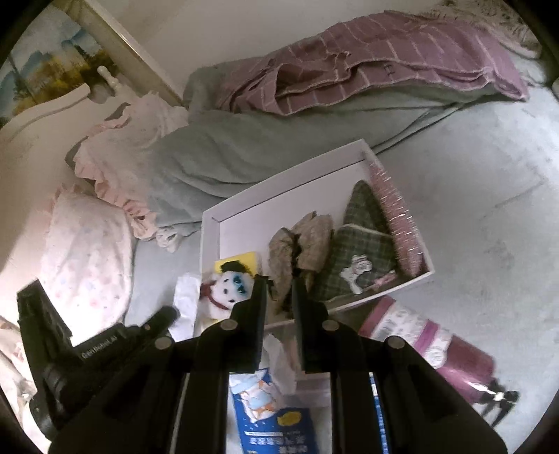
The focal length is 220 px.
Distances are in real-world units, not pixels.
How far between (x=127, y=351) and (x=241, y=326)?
0.343ft

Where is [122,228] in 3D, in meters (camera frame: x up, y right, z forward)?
(0.006, -0.474, 0.534)

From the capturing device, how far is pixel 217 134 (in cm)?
33.2

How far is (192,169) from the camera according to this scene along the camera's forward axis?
336 millimetres

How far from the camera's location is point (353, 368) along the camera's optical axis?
5.5 cm

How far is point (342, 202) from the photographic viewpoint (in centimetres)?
26.3

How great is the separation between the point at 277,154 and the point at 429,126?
0.261 metres

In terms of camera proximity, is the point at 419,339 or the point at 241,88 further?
the point at 241,88

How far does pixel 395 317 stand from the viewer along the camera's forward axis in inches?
5.35

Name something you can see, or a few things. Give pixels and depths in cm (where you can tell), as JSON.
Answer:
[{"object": "pale floral pillow", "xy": [83, 251]}, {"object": "shallow white cardboard tray", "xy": [279, 188], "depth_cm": 30.7}, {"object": "blue printed packet", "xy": [273, 415]}, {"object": "mauve striped cloth", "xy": [384, 59]}, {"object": "green plaid cushion", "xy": [363, 240], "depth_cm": 18.2}, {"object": "rumpled grey-green blanket", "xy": [217, 153], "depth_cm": 32.9}]

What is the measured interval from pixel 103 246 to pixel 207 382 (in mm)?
627

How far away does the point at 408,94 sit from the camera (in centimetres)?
22.1

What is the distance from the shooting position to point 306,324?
82 millimetres

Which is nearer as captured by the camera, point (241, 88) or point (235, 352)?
point (235, 352)

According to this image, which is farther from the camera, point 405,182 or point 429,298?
point 405,182

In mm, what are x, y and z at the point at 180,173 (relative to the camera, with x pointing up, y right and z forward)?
(100, -170, 339)

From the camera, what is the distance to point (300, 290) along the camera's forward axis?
0.108m

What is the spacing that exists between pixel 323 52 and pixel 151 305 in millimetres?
892
